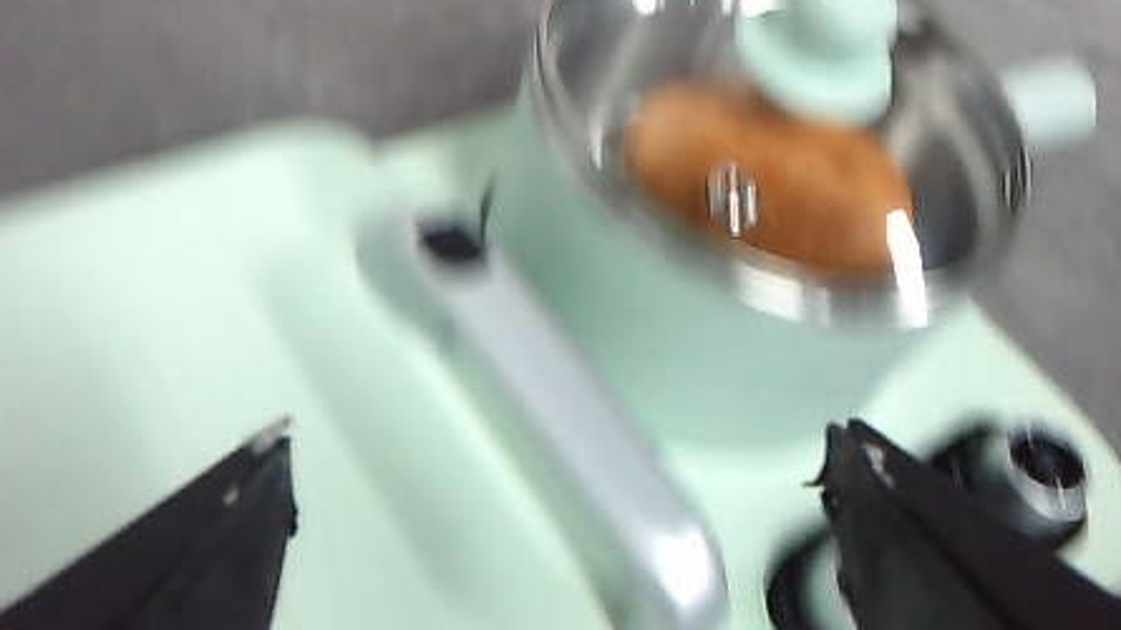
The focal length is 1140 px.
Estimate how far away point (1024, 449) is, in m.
0.370
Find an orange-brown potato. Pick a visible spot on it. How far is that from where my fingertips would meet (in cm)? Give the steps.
Where the fingertips would meet: pixel (572, 462), depth ≈ 12.3 cm
Orange-brown potato: pixel (832, 185), depth ≈ 32.5 cm
Ahead = object depth − fingertip depth = 32.5 − 12.3 = 20.2 cm
Right of the fingertips ≈ 7.6 cm
Down from the fingertips ≈ -3.0 cm
Straight-line distance = √(ahead² + right² + down²) = √(20.2² + 7.6² + (-3.0)²) = 21.8 cm
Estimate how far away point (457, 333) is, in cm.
29.8
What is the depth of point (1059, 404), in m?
0.410
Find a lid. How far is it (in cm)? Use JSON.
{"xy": [772, 109], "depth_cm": 32.7}
